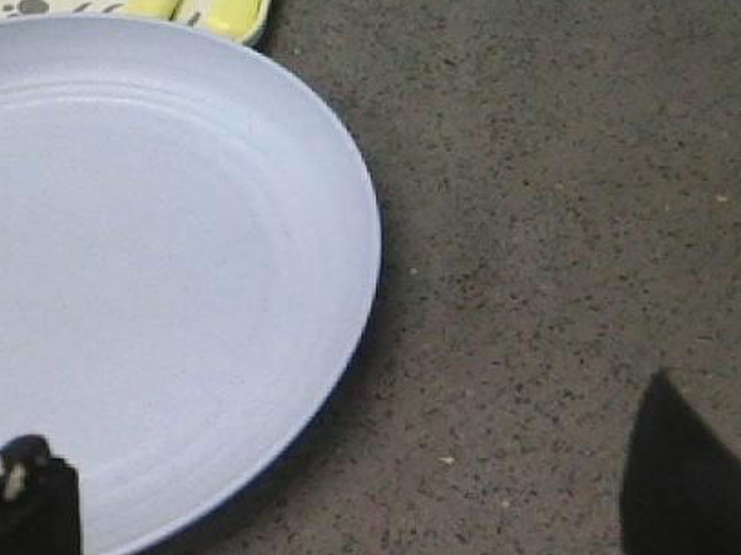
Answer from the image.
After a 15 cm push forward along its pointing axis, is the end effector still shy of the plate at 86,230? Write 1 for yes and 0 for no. 1
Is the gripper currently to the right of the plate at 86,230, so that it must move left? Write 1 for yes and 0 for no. 1
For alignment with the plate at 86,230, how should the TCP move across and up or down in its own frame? 9.1 cm to the left / 3.7 cm down
